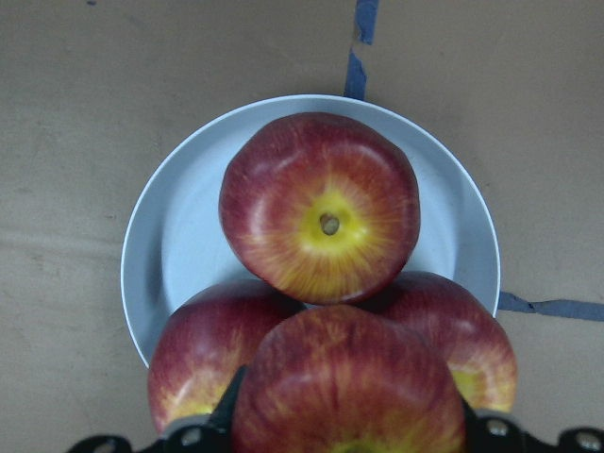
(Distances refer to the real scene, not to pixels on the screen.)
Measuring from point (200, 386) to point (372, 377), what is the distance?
0.283 ft

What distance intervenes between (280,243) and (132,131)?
0.368ft

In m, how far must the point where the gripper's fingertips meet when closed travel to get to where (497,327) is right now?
0.07

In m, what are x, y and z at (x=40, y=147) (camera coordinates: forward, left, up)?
(0.216, 0.130, 0.040)

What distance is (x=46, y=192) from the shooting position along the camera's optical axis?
221 millimetres

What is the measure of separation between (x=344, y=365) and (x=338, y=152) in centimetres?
7.2

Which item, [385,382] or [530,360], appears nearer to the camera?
[385,382]

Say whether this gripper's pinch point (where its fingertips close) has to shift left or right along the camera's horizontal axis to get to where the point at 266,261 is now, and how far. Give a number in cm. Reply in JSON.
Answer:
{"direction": "left", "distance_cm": 2.5}

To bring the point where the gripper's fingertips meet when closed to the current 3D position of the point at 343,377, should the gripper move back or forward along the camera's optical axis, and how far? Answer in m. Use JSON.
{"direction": "back", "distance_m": 0.053}

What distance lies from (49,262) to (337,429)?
0.626 ft

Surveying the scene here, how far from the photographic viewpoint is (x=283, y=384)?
109mm

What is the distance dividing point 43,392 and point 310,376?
21.0cm

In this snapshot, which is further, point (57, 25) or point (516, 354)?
point (516, 354)

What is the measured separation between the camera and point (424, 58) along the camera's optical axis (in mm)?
209

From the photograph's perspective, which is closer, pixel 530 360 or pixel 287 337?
pixel 287 337

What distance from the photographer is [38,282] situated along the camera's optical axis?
0.23 m

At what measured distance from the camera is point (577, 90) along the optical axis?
212mm

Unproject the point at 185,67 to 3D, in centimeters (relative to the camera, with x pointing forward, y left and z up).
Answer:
(20.9, 5.6, 7.7)

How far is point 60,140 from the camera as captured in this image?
21.6 centimetres

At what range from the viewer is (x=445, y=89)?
0.695ft

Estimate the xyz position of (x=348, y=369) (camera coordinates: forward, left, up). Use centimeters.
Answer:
(10.8, -1.1, -3.5)

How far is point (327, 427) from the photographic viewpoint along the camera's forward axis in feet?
0.34

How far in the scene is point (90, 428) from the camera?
9.90 inches

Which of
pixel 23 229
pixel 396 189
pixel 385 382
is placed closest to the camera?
pixel 385 382

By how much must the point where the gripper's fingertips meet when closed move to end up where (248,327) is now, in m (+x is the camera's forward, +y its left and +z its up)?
(0.015, 0.034, 0.018)

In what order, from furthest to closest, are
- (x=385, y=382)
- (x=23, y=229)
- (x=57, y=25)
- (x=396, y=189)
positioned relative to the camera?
(x=23, y=229) → (x=57, y=25) → (x=396, y=189) → (x=385, y=382)
